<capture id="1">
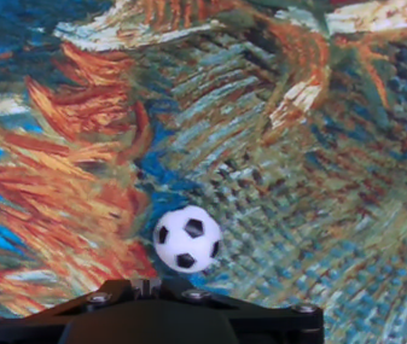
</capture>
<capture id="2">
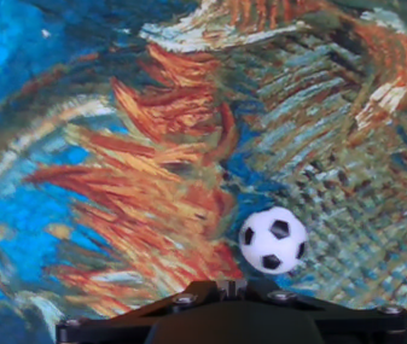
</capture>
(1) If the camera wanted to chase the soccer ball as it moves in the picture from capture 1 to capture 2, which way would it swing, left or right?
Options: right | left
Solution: right
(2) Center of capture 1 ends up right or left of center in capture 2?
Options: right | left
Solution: right
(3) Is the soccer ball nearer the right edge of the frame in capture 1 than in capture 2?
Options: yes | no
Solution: no
